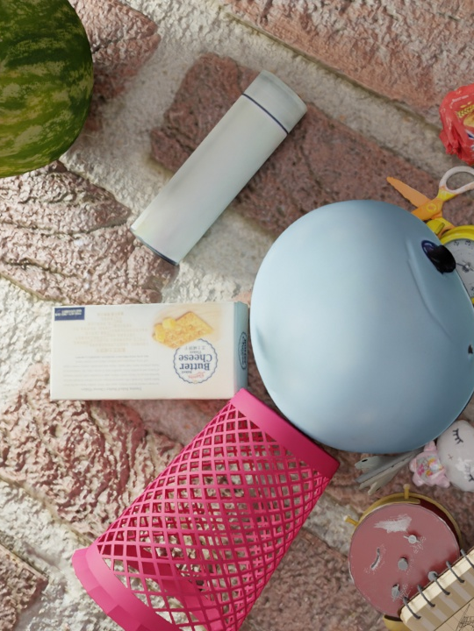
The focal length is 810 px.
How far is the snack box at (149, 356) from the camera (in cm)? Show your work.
Edge pixels: (50, 353), (248, 350)
Physical span parallel to the image plane: about 21.5 cm
Apparent span = sqrt((248 - 50)^2 + (353 - 350)^2) = 198 px
Distance = focal length * physical span / apparent span = 810 * 21.5 / 198 = 88.0 cm
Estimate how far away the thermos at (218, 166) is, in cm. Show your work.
Edge pixels: (287, 87), (150, 249)
Physical span parallel to the image plane: about 23.2 cm
Apparent span = sqrt((287 - 150)^2 + (249 - 87)^2) = 212 px
Distance = focal length * physical span / apparent span = 810 * 23.2 / 212 = 88.6 cm
